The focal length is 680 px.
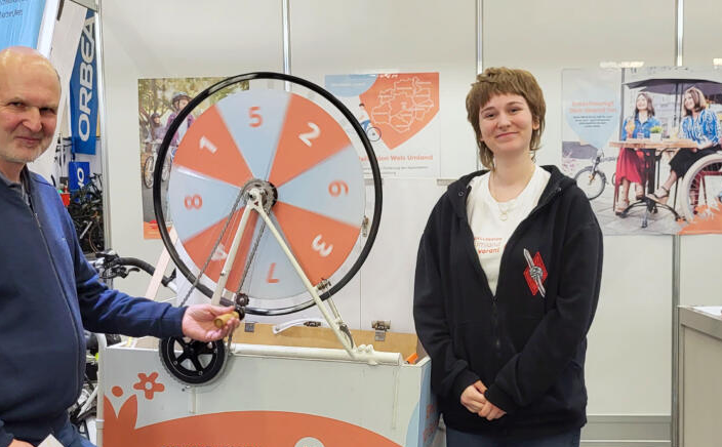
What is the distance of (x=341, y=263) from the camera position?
1704 millimetres

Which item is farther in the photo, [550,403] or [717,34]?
[717,34]

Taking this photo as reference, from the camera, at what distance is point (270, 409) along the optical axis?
66.5 inches

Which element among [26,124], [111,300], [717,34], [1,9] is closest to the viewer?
[26,124]

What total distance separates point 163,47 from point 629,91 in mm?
2349

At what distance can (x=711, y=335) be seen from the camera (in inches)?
66.1

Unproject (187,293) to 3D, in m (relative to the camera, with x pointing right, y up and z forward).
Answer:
(-0.48, -0.20, 1.91)

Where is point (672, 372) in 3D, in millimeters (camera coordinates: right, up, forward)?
(1559, -747, 3327)

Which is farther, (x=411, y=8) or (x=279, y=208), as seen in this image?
(x=411, y=8)

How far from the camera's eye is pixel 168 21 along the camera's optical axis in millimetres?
3589

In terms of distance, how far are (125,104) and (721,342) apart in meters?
3.05

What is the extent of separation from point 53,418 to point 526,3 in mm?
2828

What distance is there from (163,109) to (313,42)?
85 centimetres

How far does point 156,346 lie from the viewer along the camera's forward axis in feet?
6.20

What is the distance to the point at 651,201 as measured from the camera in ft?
10.9

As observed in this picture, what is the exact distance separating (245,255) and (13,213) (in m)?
0.56

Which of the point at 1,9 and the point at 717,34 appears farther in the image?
the point at 717,34

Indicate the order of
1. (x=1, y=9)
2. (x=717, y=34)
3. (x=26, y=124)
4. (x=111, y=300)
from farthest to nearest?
1. (x=717, y=34)
2. (x=1, y=9)
3. (x=111, y=300)
4. (x=26, y=124)

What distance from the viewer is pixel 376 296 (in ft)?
6.29

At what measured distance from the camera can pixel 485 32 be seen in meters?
3.38

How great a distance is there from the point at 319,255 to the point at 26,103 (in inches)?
28.3

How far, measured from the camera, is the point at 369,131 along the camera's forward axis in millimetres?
3462

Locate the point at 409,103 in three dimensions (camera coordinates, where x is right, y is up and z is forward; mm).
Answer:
(246, 598, 3433)
